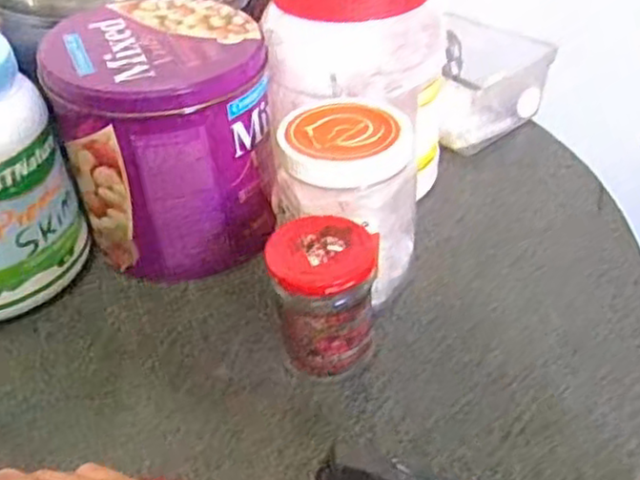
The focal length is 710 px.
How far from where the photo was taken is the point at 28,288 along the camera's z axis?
50.0cm

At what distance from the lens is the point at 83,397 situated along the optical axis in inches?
18.06

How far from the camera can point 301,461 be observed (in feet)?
1.36

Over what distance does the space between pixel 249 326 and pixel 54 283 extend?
5.84 inches

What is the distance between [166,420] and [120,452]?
0.105 ft

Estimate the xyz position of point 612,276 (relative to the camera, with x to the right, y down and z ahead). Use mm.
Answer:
(214, 26, 509)

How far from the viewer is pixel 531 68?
65.3 centimetres

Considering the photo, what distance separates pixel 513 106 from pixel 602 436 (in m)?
0.35

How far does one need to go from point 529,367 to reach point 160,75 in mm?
301

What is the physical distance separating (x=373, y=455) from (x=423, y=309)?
0.12 m

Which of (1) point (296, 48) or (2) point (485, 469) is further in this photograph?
(1) point (296, 48)

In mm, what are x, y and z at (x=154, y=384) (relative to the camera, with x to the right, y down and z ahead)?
(-107, 94, 464)

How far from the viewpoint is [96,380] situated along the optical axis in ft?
1.54

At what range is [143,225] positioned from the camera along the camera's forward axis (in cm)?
50.3

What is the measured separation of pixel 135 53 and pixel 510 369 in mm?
321

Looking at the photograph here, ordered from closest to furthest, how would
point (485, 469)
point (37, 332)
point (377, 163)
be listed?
point (485, 469), point (377, 163), point (37, 332)

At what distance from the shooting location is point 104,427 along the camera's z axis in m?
0.44

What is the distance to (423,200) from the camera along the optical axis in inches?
24.00

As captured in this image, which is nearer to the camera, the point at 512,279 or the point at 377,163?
the point at 377,163

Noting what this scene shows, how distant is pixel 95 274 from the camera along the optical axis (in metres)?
0.55

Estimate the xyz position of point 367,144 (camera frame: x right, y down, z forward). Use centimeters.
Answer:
(3.0, -5.9, 44.2)

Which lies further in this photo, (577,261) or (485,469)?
(577,261)

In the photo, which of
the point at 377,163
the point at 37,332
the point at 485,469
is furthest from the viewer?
the point at 37,332
